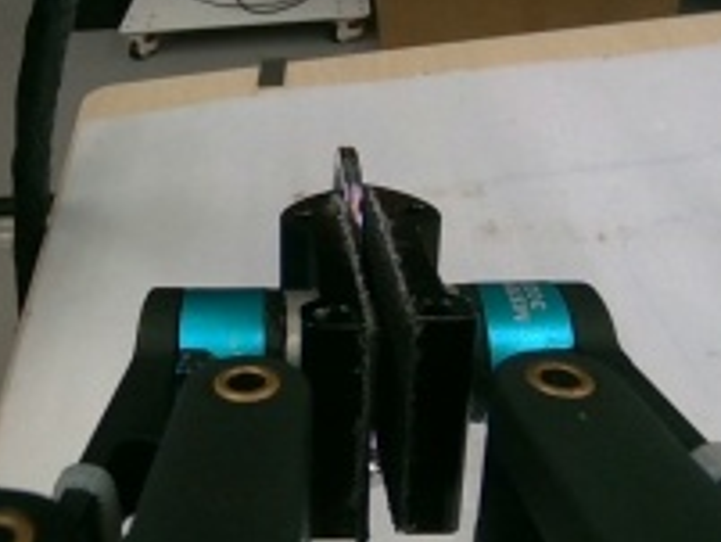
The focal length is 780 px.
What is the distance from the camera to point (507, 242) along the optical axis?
1.346 feet

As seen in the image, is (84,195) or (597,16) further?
(597,16)

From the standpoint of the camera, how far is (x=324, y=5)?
2390mm

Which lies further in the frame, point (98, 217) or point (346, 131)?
point (346, 131)

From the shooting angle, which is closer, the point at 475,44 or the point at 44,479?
the point at 44,479

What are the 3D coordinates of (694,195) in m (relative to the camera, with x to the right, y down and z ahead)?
(0.175, -0.041, 0.435)

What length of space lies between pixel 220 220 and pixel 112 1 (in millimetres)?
2576

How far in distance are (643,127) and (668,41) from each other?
0.16 metres

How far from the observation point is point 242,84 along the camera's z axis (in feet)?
1.91

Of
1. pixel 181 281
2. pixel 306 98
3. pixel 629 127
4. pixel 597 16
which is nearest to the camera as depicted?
pixel 181 281

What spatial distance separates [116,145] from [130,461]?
0.47m

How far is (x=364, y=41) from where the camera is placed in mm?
2261

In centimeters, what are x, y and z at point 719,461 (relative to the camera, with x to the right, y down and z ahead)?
(3.1, 1.6, 7.2)

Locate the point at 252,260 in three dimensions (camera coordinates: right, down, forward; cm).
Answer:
(-5.8, -0.6, 40.8)

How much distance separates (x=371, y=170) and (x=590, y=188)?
122 millimetres

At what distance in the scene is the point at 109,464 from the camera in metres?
0.07

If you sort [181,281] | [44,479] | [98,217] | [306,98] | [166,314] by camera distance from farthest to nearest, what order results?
1. [306,98]
2. [98,217]
3. [181,281]
4. [44,479]
5. [166,314]

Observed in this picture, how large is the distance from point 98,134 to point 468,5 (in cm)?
163.9

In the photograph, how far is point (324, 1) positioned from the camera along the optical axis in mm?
2420

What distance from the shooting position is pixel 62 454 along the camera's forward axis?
31.9cm

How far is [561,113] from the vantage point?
0.51 meters

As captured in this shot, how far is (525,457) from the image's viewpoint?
6.7 cm

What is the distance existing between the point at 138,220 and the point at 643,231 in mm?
273
